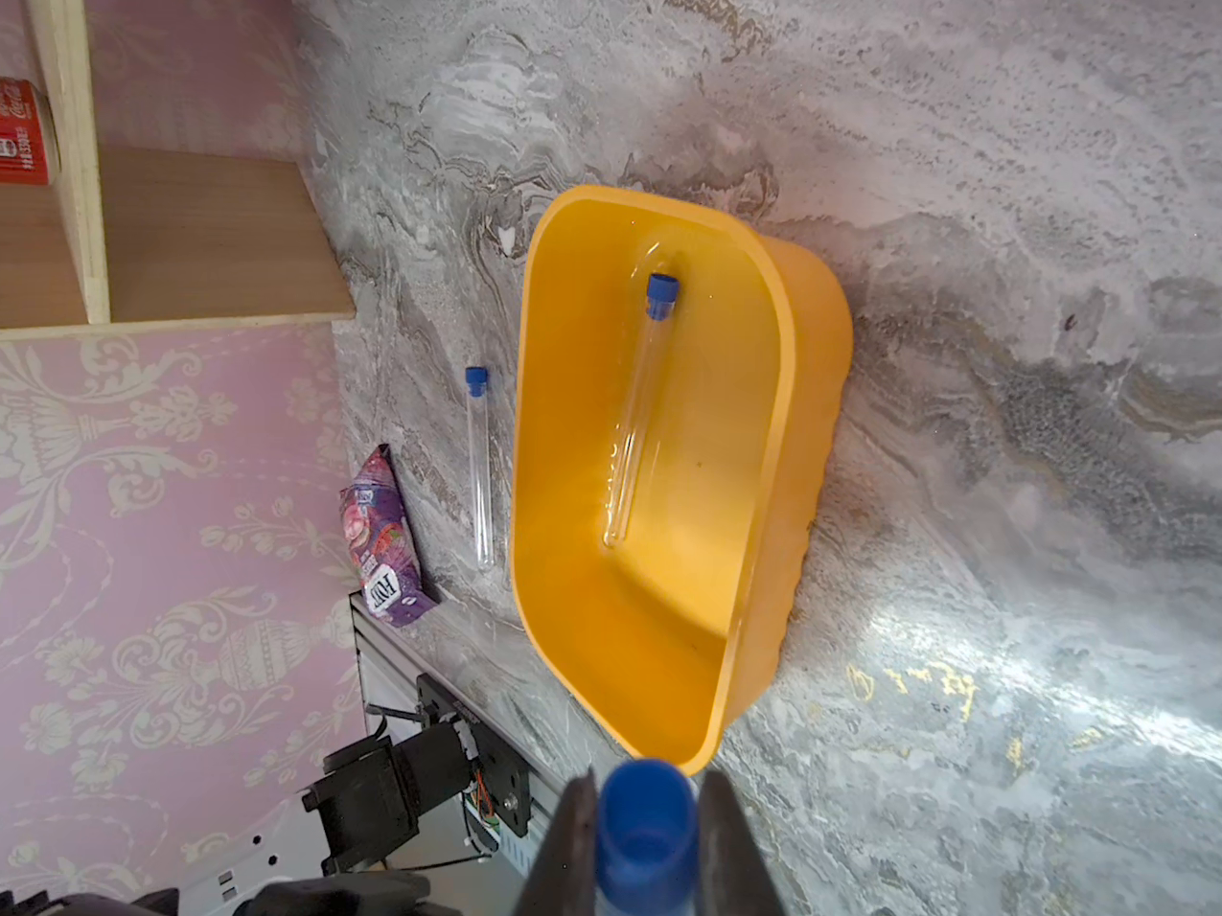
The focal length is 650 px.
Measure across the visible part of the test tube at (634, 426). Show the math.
Actual span ≈ 16.1 cm
Endpoints: (609, 547), (666, 274)
Span in pixels = sqrt((666 - 609)^2 + (547 - 274)^2) = 279 px
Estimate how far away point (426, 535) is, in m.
0.64
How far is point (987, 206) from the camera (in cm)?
22.6
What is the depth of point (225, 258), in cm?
61.9
